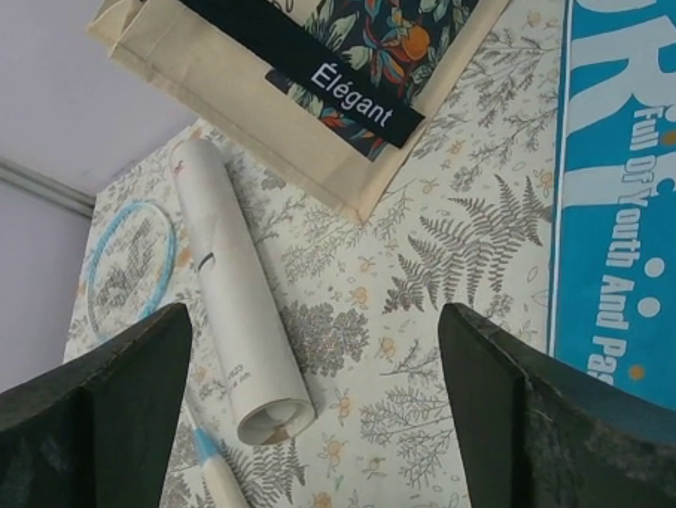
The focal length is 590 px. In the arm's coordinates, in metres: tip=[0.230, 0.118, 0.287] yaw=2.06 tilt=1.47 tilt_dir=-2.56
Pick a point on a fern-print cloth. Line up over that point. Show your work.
Fern-print cloth: at (359, 501)
Going straight down, the gripper lands at: (644, 465)
Error right in the image ≈ -0.207 m
Error up in the image ≈ 0.007 m, ignoring height (the point only appears below the landing spot because of the viewpoint)
Image right, in the arm's axes = (cos(yaw), sin(yaw)) = (cos(2.06), sin(2.06)) = (-0.470, 0.883)
Image up, in the arm's axes = (-sin(yaw), cos(yaw)) = (-0.883, -0.470)
Move = error right · image right + error up · image up = -0.207 · (-0.470, 0.883) + 0.007 · (-0.883, -0.470) = (0.091, -0.186) m
Goal = tip + move = (0.230, 0.118) + (0.091, -0.186) = (0.321, -0.068) m
Distance to move = √(0.091² + (-0.186)²) = 0.207 m
Lined up already (within 0.02 m)? 0.207 ≥ 0.02, so no
